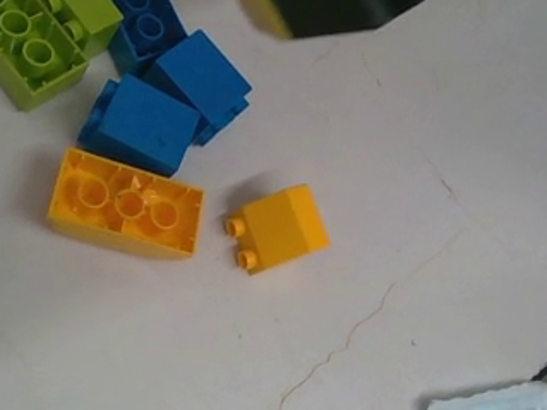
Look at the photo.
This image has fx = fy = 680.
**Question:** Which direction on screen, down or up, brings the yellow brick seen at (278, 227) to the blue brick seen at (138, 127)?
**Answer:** up

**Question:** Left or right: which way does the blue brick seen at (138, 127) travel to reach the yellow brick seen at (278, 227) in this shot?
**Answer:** right

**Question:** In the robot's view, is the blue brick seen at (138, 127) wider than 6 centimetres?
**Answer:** No

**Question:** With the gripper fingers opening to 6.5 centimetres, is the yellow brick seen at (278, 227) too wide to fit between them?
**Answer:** No

